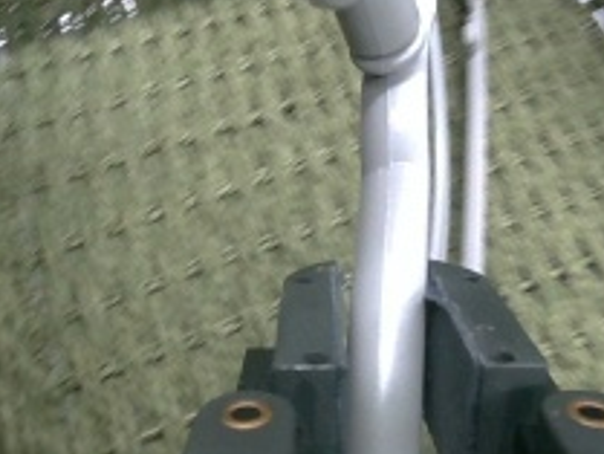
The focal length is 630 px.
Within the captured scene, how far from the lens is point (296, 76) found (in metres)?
0.253

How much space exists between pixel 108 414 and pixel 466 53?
0.193 metres

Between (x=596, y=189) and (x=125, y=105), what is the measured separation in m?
0.182

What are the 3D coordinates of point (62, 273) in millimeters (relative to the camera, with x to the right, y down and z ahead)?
(-79, 16, 210)

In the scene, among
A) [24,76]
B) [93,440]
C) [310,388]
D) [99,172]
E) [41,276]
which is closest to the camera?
[310,388]

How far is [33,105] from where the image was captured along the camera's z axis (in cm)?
24.4

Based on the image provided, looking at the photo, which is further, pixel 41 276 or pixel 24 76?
pixel 24 76

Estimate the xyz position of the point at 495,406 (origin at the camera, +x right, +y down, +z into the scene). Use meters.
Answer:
(0.024, 0.022, 0.075)

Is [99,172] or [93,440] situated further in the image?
[99,172]

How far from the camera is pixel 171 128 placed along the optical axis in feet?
0.789

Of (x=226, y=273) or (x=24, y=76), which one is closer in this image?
(x=226, y=273)

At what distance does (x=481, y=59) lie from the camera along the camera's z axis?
25.6 cm

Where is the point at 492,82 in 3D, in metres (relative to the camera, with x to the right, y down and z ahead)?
(0.078, -0.059, 0.257)

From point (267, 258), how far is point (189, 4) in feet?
0.405

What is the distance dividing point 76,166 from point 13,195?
0.024 m

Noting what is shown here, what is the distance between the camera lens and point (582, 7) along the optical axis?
0.925 ft

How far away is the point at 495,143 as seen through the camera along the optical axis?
0.801ft

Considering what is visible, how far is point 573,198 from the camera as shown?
23.4cm

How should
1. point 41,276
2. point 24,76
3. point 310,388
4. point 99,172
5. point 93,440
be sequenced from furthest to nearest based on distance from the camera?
point 24,76, point 99,172, point 41,276, point 93,440, point 310,388

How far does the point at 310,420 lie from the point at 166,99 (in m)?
0.192

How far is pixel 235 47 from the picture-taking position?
261 millimetres

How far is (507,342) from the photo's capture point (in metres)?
0.079

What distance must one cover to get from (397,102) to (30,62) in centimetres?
19.4
